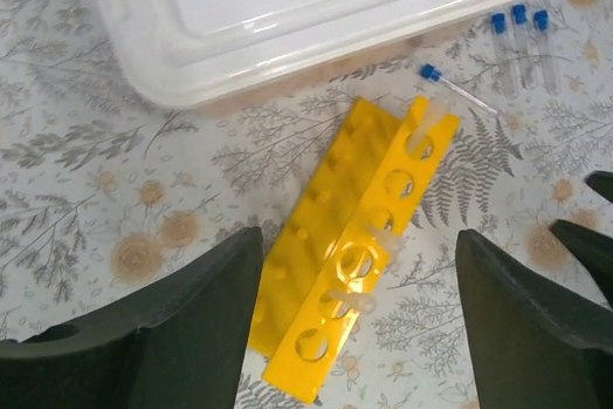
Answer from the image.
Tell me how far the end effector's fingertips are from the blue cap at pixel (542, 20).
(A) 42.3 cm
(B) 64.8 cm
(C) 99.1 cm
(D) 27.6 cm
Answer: (A)
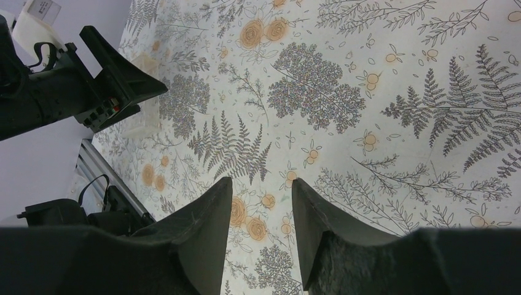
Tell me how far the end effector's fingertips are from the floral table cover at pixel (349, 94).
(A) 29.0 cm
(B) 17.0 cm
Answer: (B)
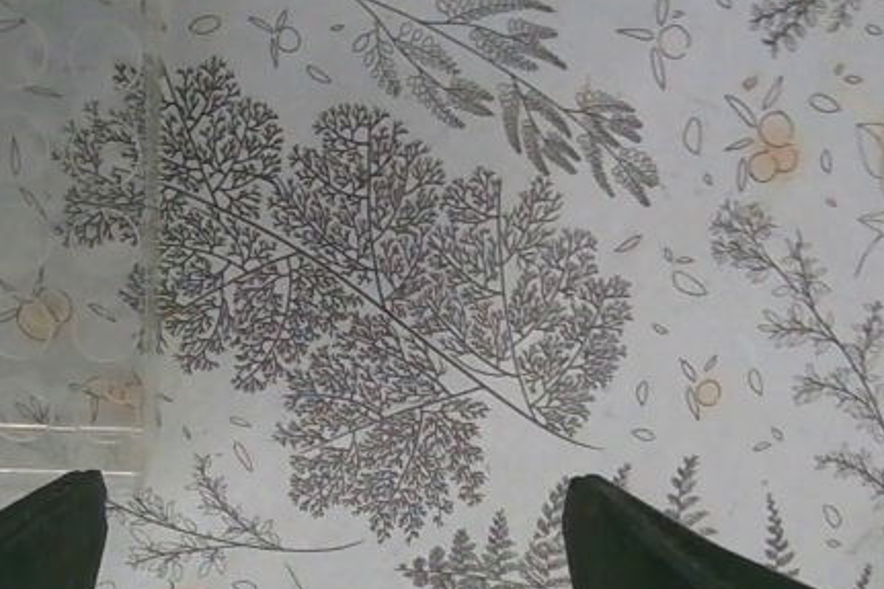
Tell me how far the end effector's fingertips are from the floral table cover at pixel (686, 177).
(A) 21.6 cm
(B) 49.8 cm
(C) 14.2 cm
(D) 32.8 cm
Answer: (C)
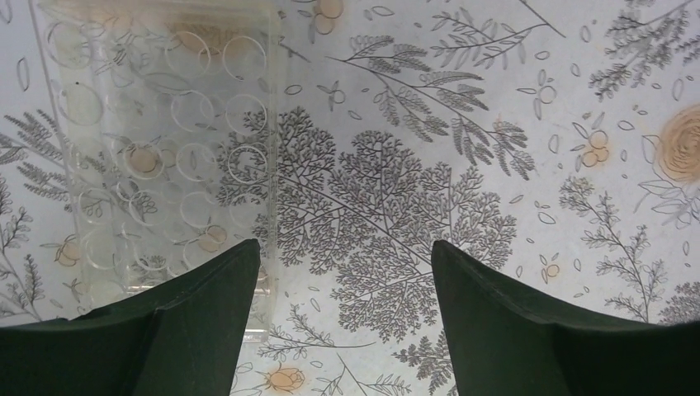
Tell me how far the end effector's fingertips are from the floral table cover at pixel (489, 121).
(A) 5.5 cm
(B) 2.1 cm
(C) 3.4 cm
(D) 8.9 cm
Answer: (D)
